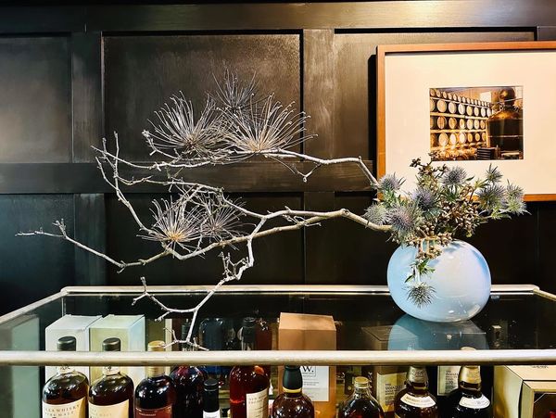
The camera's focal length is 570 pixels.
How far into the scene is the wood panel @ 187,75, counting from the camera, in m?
1.398
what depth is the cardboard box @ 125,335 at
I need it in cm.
111.9
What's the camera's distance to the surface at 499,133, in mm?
1355
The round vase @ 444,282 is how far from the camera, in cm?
104.9
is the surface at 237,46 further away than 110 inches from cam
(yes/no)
No.
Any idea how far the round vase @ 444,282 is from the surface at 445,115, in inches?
18.7
